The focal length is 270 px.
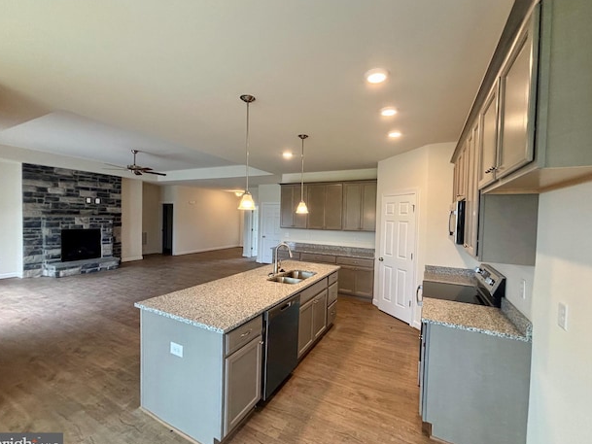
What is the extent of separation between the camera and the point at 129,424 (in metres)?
2.03

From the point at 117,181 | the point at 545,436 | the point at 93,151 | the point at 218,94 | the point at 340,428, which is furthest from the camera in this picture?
the point at 117,181

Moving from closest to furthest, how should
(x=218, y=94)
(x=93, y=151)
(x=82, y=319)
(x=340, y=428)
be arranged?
(x=340, y=428), (x=218, y=94), (x=82, y=319), (x=93, y=151)

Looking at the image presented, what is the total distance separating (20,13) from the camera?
1.50 meters

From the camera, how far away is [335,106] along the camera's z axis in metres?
2.61

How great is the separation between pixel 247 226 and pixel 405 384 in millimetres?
7967

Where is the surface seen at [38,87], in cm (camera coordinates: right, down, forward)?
(-227, -118, 238)

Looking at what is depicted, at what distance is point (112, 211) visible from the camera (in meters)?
7.89

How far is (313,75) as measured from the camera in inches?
80.9

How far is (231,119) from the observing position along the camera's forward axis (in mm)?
3016

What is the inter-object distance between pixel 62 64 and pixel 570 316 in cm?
358

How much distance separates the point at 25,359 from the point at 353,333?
3.79m

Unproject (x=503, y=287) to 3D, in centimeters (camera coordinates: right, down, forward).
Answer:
(180, 57, 228)

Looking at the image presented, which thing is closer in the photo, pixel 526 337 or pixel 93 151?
pixel 526 337

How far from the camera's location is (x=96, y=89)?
2381 millimetres

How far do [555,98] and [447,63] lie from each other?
112 cm

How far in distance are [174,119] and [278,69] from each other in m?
1.68

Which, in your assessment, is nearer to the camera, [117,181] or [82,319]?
[82,319]

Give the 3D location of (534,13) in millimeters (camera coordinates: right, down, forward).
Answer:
(896, -786, 998)

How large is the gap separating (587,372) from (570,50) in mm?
1327

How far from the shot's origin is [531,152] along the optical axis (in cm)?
98

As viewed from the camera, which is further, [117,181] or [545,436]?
[117,181]

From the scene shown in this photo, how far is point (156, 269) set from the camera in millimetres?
7419
